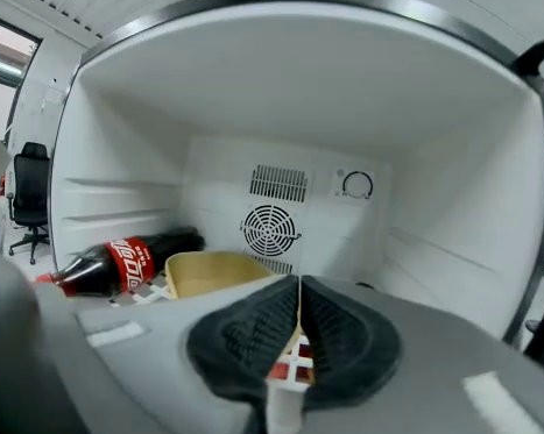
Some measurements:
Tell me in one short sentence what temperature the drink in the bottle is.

I can't tell the drink's temperature from a photo.

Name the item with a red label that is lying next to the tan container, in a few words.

a bottle of dark cola

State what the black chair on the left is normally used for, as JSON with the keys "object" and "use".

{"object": "black chair", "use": "sitting on"}

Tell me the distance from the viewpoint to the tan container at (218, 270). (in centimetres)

approx. 26.4 cm

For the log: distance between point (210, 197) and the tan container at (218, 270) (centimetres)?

approx. 12.2 cm

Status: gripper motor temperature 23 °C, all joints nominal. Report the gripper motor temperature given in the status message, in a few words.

23 °C

